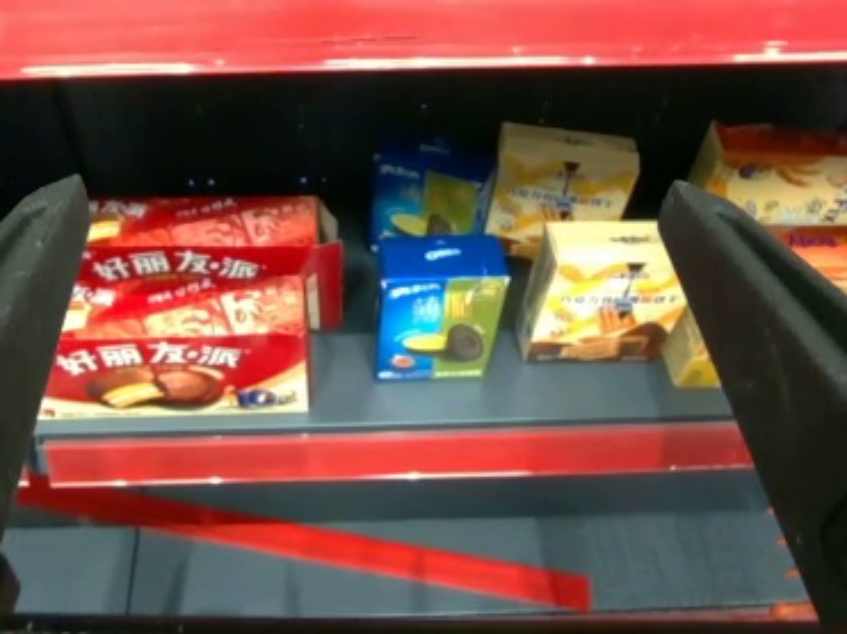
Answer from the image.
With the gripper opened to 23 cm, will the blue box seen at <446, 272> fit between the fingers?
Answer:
Yes.
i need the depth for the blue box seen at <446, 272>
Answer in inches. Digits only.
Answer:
22.4
